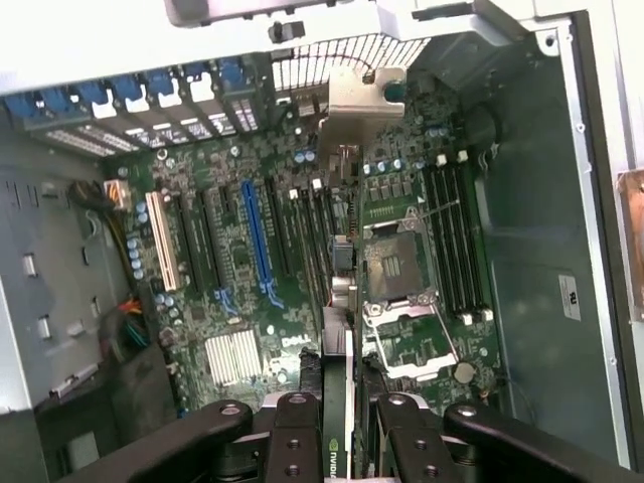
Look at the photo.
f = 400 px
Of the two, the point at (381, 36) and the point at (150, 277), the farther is the point at (150, 277).
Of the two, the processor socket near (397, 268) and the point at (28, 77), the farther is the processor socket near (397, 268).
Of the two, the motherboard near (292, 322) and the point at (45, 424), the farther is the motherboard near (292, 322).
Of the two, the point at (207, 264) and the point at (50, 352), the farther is the point at (207, 264).
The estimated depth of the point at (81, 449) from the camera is 23.0cm.
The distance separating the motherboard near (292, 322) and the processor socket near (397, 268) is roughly 11.0cm.
